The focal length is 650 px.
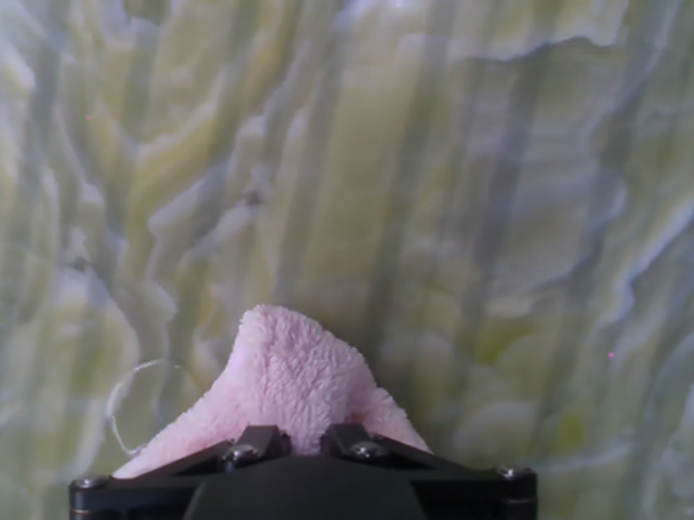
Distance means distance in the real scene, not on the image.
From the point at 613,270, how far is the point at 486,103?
0.086 metres

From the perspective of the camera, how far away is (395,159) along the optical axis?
27.2 centimetres

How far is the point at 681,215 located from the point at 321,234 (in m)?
0.146

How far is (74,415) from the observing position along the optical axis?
0.934ft

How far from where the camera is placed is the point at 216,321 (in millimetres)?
280

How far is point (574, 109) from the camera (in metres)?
0.269

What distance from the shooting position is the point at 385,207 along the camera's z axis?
0.898ft

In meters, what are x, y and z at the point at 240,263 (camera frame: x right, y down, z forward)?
(-0.045, 0.002, 0.277)

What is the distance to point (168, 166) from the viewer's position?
10.81 inches

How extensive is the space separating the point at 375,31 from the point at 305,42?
0.095 ft

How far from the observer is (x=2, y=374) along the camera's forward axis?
0.284 metres

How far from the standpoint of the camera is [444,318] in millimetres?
277

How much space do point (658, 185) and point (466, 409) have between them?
0.120 meters

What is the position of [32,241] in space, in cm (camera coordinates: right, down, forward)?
(-13.7, -0.8, 27.9)

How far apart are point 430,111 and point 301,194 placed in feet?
0.207

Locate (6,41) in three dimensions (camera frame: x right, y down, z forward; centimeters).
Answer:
(-14.5, -9.3, 27.2)

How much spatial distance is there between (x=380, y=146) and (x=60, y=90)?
138mm

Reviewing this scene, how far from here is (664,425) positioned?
10.93 inches
